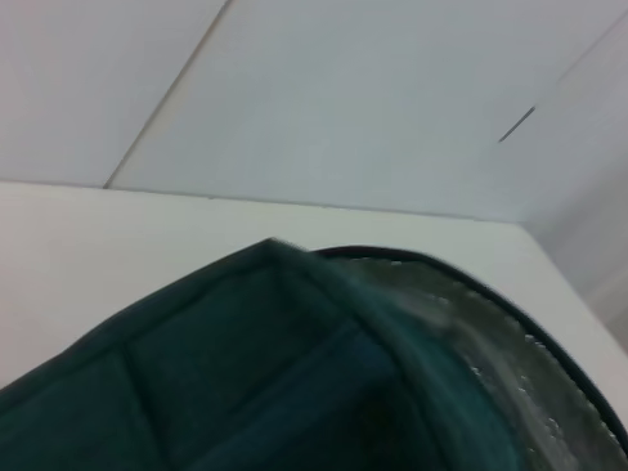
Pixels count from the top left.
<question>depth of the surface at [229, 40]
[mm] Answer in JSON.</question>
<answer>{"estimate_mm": 453}</answer>
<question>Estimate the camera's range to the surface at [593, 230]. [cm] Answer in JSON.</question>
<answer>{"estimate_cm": 114}</answer>
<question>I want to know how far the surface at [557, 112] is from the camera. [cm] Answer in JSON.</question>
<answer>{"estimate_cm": 75}</answer>
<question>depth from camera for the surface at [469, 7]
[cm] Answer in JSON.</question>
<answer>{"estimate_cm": 54}</answer>
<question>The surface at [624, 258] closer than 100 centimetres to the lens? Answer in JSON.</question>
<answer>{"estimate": false}</answer>
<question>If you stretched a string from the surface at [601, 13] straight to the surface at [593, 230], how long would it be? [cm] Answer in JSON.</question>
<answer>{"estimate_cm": 55}</answer>
